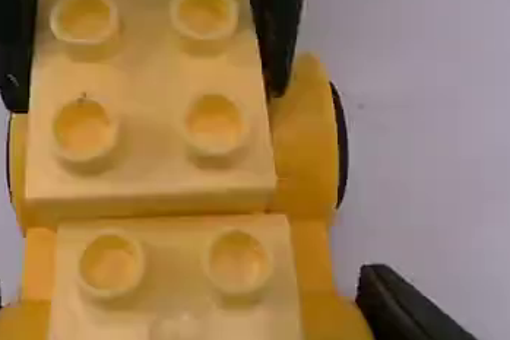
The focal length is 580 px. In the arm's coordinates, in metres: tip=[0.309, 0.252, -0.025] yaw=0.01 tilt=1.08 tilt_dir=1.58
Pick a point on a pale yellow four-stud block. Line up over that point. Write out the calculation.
Pale yellow four-stud block: pixel (152, 82)
Spot straight below the gripper: (185, 302)
Error right in the image ~ -0.005 m
Error up in the image ~ 0.021 m
Image right, in the arm's axes = (cos(yaw), sin(yaw)) = (cos(0.01), sin(0.01)) = (1.000, 0.010)
Image up, in the arm's axes = (-sin(yaw), cos(yaw)) = (-0.010, 1.000)
Move = error right * image right + error up * image up = -0.005 * (1.000, 0.010) + 0.021 * (-0.010, 1.000) = (-0.005, 0.021) m
Goal = tip + move = (0.309, 0.252) + (-0.005, 0.021) = (0.304, 0.273) m
Length of the move = sqrt((-0.005)**2 + 0.021**2) = 0.022 m
Lined up before moving (within 0.02 m)? 0.022 >= 0.02, so no
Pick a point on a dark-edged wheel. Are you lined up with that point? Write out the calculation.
Dark-edged wheel: pixel (341, 146)
Spot straight below the gripper: (185, 302)
Error right in the image ~ 0.028 m
Error up in the image ~ 0.025 m
Image right, in the arm's axes = (cos(yaw), sin(yaw)) = (cos(0.01), sin(0.01)) = (1.000, 0.010)
Image up, in the arm's axes = (-sin(yaw), cos(yaw)) = (-0.010, 1.000)
Move = error right * image right + error up * image up = 0.028 * (1.000, 0.010) + 0.025 * (-0.010, 1.000) = (0.028, 0.025) m
Goal = tip + move = (0.309, 0.252) + (0.028, 0.025) = (0.337, 0.277) m
Length of the move = sqrt(0.028**2 + 0.025**2) = 0.038 m
Lined up (within 0.02 m)? 0.038 >= 0.02, so no
